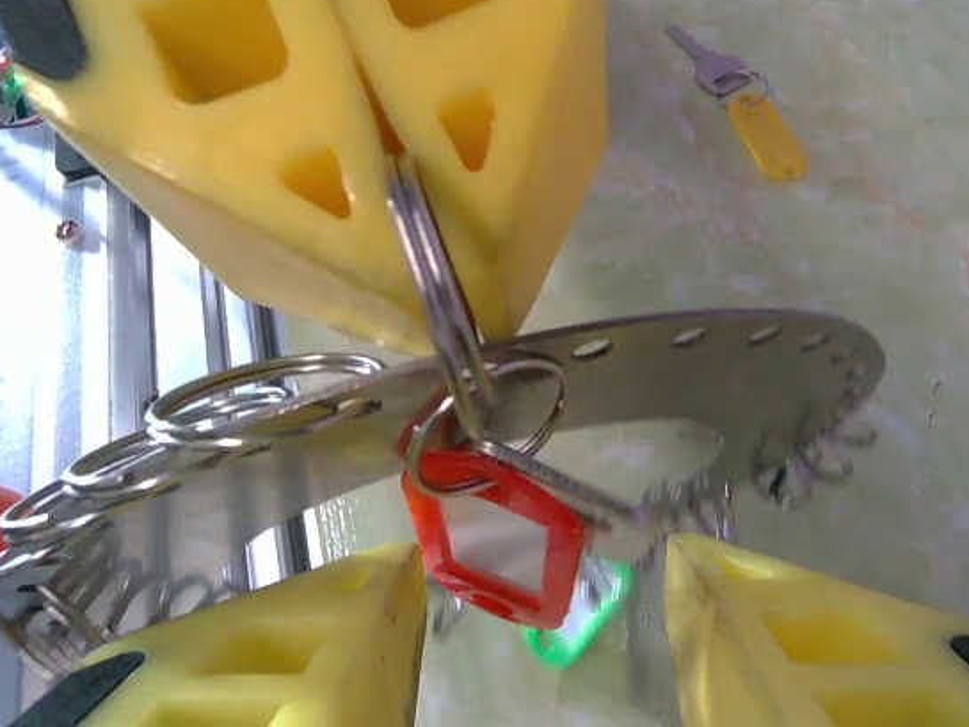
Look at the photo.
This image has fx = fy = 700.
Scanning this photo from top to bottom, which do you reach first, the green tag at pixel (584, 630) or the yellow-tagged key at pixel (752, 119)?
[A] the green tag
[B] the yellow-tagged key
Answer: B
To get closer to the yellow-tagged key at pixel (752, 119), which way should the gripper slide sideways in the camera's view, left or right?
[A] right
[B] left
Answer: A
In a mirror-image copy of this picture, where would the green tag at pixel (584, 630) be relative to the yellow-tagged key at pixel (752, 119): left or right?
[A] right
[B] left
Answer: A
